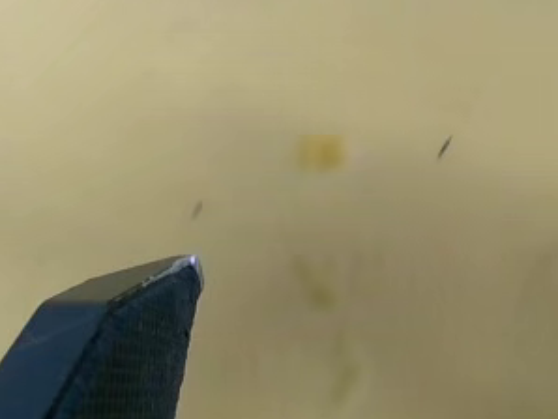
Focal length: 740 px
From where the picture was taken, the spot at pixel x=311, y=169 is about 16.0 centimeters away.
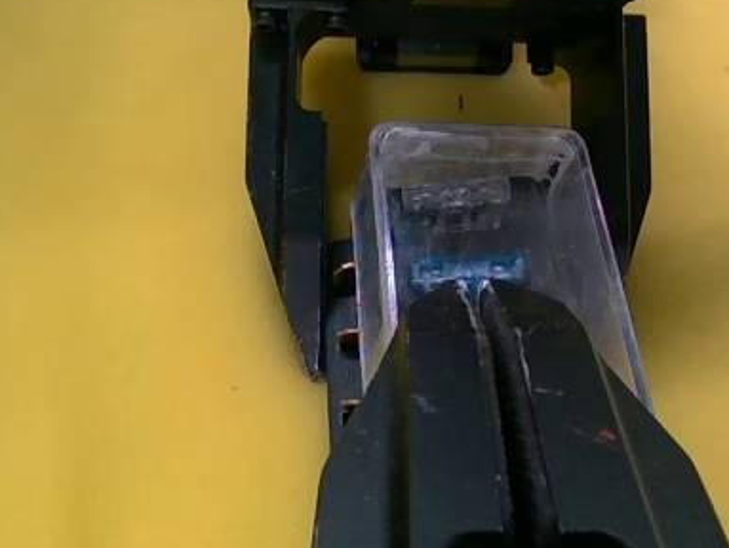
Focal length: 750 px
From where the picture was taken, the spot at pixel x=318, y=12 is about 14.6 centimeters away.
